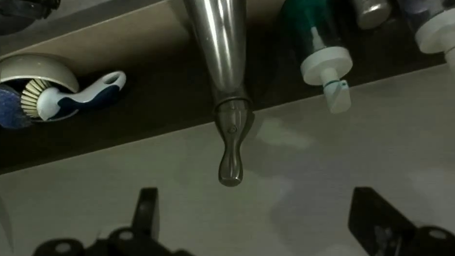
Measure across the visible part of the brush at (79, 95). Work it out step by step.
True size ≈ 14.0 cm
Edges: (21, 102), (118, 92)
Apparent size = √((118 - 21)² + (102 - 92)²) = 98 px
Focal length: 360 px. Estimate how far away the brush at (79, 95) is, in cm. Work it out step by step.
Depth = focal length × true size / apparent size = 360 × 14.0 / 98 = 51.4 cm
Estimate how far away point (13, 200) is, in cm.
60.7
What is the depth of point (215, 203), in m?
0.517
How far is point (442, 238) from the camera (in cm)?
11.4
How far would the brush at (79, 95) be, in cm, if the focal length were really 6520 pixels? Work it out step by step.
Depth = focal length × true size / apparent size = 6520 × 14.0 / 98 = 931.4 cm
